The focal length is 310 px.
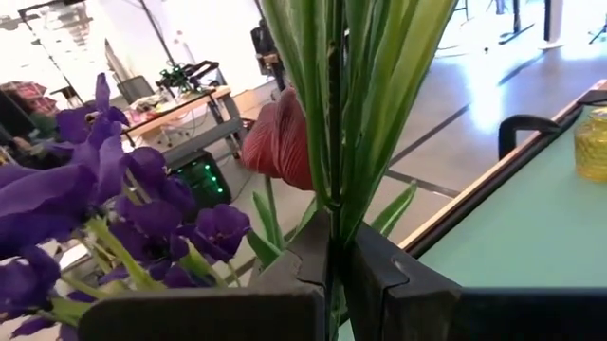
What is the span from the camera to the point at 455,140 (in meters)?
2.310

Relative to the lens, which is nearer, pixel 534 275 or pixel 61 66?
pixel 534 275

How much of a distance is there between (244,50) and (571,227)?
4063 millimetres

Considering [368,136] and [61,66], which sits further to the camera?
[61,66]

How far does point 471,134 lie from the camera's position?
7.591 ft

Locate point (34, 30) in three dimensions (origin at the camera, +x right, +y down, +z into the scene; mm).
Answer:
(-2378, -1249, 2660)

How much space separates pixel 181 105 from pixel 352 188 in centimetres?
264.3

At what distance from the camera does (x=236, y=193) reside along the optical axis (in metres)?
2.707

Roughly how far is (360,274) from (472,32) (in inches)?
201.88

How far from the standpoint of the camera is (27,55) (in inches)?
106.77

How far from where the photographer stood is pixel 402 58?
7.7cm

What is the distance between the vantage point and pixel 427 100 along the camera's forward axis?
3.092 meters

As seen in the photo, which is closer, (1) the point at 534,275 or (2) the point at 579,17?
(1) the point at 534,275

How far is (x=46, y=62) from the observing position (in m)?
2.787

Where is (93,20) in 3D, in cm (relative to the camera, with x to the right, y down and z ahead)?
(-204.7, -147.2, 291.4)

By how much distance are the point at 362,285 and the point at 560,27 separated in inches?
170.74

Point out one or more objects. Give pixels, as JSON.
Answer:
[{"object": "dark red tulip", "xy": [280, 142]}]

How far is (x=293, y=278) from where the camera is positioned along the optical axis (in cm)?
6.2
